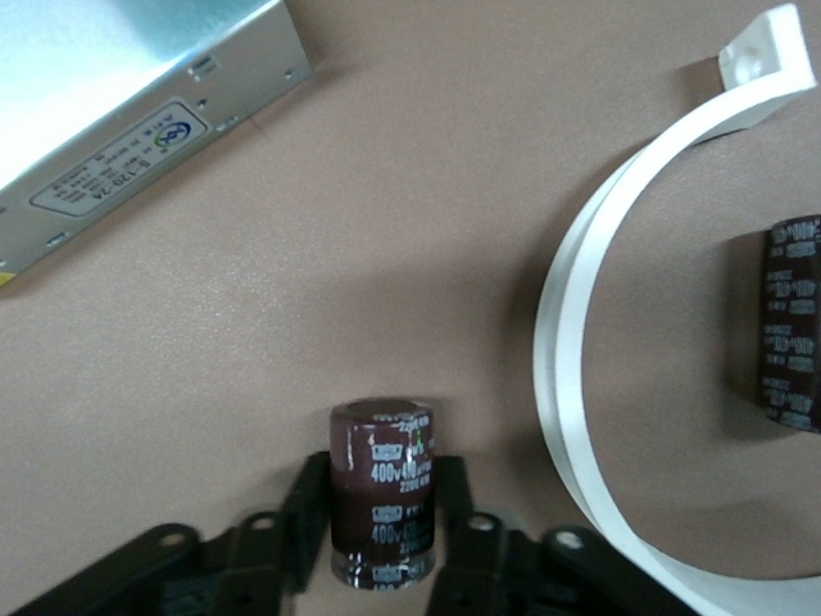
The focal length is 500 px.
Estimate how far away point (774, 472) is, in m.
0.162
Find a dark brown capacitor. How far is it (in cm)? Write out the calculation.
Location: (380, 462)
Edges: (381, 398), (384, 589)
Apparent size = sqrt((384 - 381)^2 + (589 - 398)^2) = 191 px
Actual size: about 5.1 cm
Depth = focal length * actual size / apparent size = 500 * 5.1 / 191 = 13.4 cm
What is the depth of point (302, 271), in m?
0.158
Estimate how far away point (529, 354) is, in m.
0.159
